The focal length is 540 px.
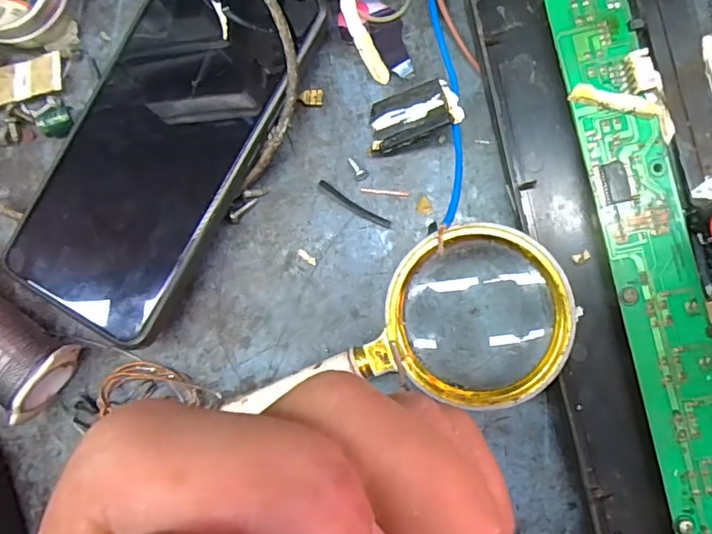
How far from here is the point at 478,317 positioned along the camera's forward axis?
222mm

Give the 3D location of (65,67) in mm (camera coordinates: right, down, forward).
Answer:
(-129, -89, 248)

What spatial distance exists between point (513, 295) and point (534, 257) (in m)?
0.033

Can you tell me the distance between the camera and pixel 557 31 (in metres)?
0.206

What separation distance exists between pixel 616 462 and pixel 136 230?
210 millimetres

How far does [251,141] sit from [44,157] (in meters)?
0.104

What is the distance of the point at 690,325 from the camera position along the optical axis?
0.642 ft

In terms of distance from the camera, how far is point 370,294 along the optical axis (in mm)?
228

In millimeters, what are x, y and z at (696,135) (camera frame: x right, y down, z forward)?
(134, -52, 204)

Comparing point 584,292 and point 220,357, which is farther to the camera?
point 220,357

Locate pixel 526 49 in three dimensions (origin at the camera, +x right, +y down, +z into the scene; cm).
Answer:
(7.1, -9.0, 21.8)

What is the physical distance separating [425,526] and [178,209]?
168mm

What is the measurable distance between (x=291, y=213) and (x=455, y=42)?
0.331 ft

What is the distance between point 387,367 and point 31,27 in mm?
205

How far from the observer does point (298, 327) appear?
232mm

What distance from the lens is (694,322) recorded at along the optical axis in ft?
0.642

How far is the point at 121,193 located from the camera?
221 mm

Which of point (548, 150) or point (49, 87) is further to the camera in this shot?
point (49, 87)

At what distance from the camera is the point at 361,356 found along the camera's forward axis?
0.683 ft

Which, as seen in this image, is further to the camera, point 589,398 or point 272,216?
point 272,216

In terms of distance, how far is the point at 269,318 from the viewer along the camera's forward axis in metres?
0.235
